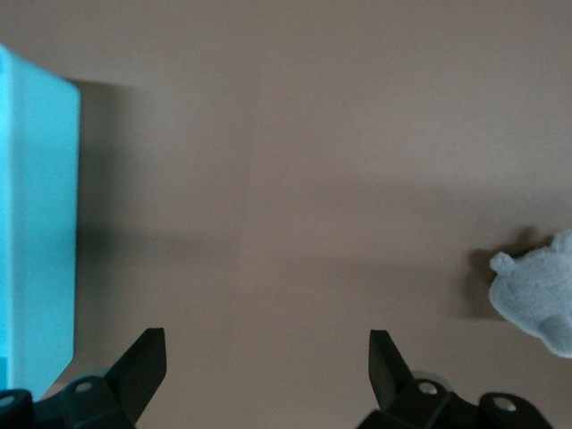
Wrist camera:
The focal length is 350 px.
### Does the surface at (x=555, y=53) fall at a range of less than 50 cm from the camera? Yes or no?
Yes

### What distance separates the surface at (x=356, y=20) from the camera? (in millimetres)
327 mm, roughly.

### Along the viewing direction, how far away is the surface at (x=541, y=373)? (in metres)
That's 0.400 m.

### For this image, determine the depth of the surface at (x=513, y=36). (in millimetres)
I'd estimate 332 mm.

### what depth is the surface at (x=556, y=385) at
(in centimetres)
Depth: 40.3 cm.

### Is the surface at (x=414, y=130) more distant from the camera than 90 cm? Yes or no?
No

